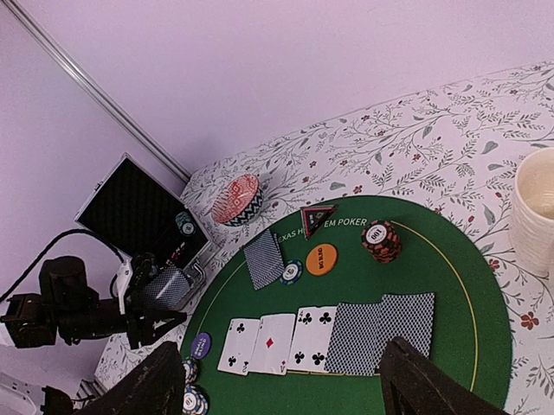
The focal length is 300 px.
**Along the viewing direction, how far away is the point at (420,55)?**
45.3 cm

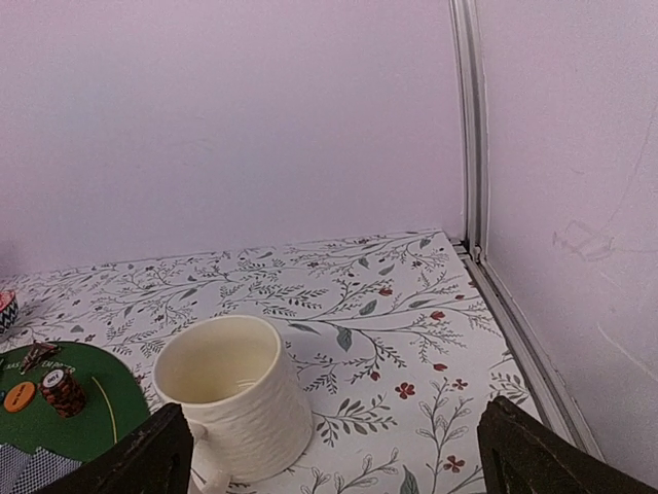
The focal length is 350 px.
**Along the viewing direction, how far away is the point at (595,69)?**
18.5 cm

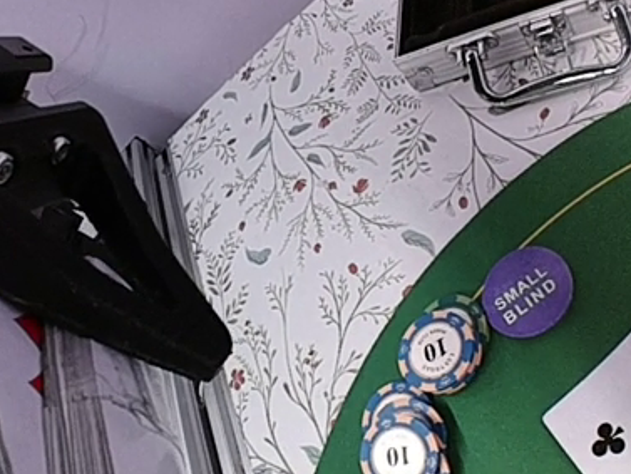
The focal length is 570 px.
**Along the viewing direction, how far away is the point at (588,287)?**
24.5 cm

